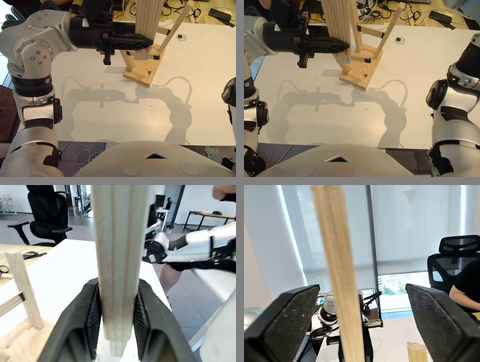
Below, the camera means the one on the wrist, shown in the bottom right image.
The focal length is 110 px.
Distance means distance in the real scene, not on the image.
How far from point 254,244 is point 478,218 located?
6.728 feet

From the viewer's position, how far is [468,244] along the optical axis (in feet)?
3.294

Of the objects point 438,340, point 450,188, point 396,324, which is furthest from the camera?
point 450,188

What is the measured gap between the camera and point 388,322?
635mm

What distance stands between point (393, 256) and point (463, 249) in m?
0.698

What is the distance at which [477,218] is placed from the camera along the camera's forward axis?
118.5cm

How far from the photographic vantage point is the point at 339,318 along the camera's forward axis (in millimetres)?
80

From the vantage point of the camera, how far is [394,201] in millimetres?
1379

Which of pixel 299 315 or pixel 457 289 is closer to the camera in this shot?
pixel 299 315

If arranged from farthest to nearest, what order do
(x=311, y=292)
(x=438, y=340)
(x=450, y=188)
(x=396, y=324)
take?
1. (x=450, y=188)
2. (x=396, y=324)
3. (x=311, y=292)
4. (x=438, y=340)

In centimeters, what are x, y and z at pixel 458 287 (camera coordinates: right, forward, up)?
(70.8, 82.9, -10.4)

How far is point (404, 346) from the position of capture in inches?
18.74

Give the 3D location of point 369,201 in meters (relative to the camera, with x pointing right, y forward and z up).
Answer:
(0.088, 1.353, 0.819)

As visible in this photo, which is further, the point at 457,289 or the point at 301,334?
the point at 457,289

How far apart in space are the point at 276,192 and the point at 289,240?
1.521ft

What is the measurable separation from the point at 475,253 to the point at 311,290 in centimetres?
141.0

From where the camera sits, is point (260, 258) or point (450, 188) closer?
point (260, 258)

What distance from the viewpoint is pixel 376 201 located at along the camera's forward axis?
4.500 ft

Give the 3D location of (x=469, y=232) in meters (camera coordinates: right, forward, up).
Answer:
(1.194, 1.271, 0.458)

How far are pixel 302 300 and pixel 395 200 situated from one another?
5.323ft

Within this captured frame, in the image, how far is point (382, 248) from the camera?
4.889 ft

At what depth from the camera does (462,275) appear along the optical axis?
81.9 cm

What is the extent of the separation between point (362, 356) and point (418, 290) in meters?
0.072
